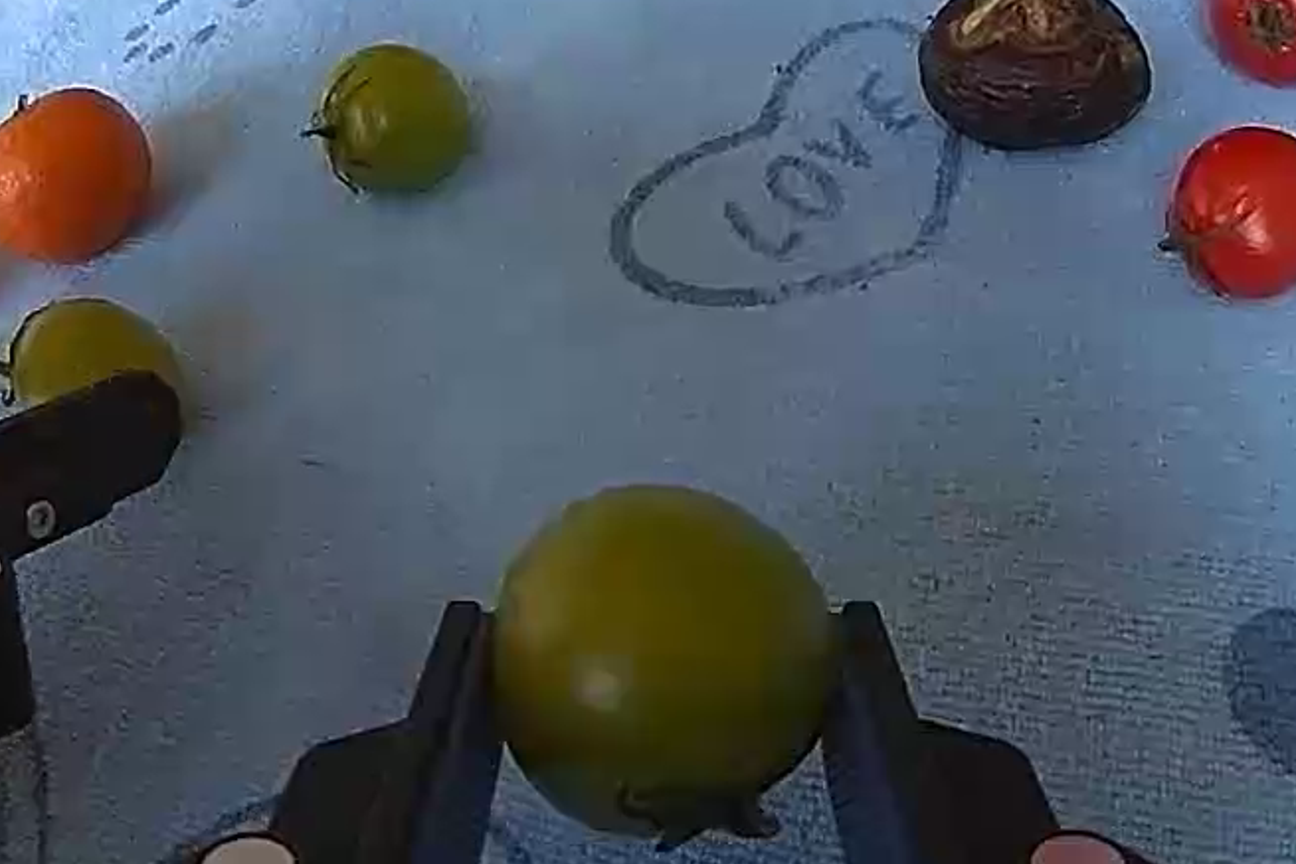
Operator: Suppose someone insists the green tomato near 665,651 is not closer to the camera than the dark brown wrinkled fruit near 1035,58. Are they right or wrong?
A. wrong
B. right
Robot: A
Operator: Turning the picture a quarter turn counterclockwise, is the green tomato near 665,651 then below or above the dark brown wrinkled fruit near 1035,58?
A. above
B. below
Robot: B
Operator: Suppose the green tomato near 665,651 is rotated so it points at the dark brown wrinkled fruit near 1035,58. Does it then point left or right in the camera's view?
A. right
B. left
Robot: A
